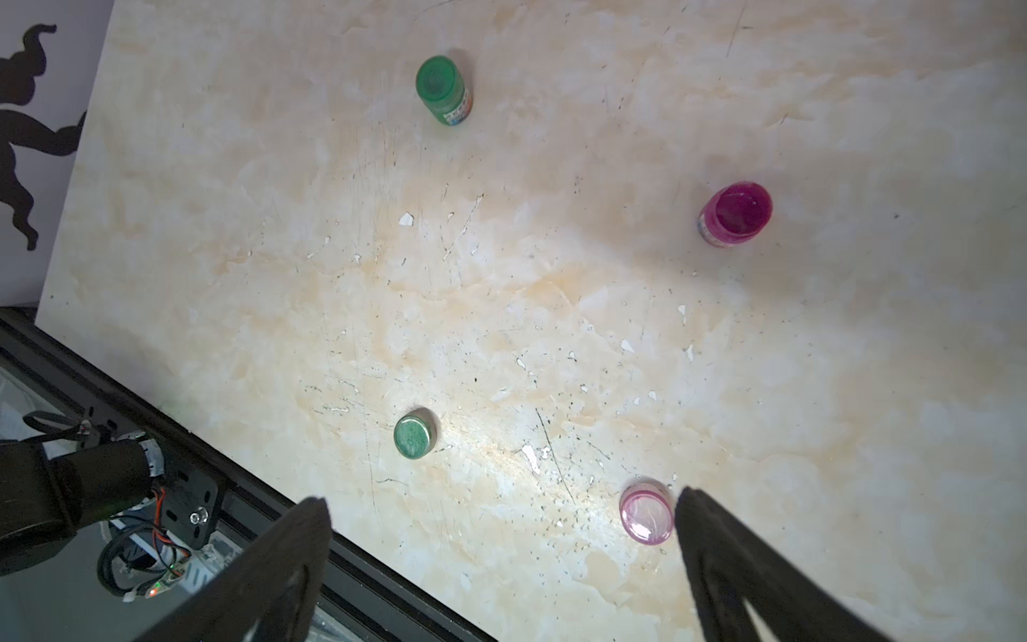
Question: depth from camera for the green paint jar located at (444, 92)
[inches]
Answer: roughly 10.3in

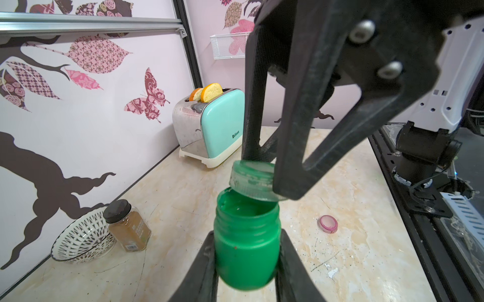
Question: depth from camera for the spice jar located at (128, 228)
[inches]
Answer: roughly 12.8in

